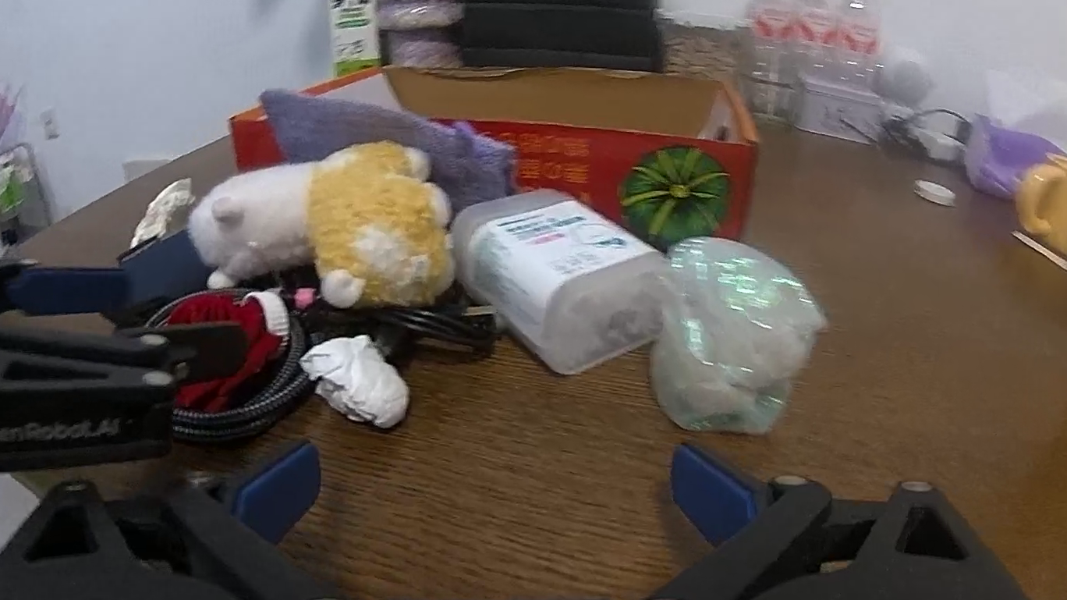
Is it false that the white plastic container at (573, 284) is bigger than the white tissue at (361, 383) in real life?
no
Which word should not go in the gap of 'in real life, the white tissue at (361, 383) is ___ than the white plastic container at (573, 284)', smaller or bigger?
bigger
